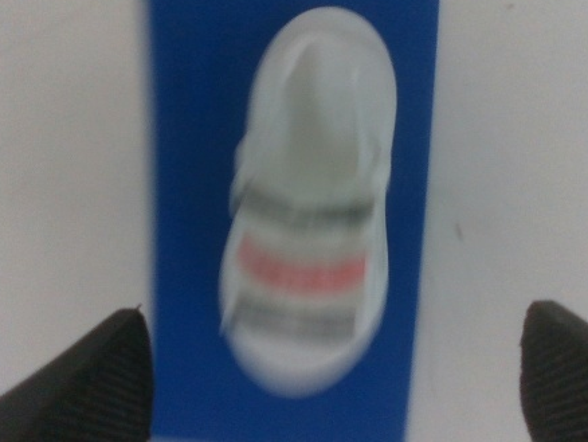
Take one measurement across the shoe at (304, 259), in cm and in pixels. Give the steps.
Physical size ≈ 13.9 cm
Opposite edges: (298, 397), (316, 9)
Size in pixels = √((316 - 298)² + (397 - 9)²) = 388 px
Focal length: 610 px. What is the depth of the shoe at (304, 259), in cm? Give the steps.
Depth = focal length · physical size / size in pixels = 610 · 13.9 / 388 = 21.9 cm
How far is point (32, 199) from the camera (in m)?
0.23
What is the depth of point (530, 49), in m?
0.21
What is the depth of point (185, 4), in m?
0.21
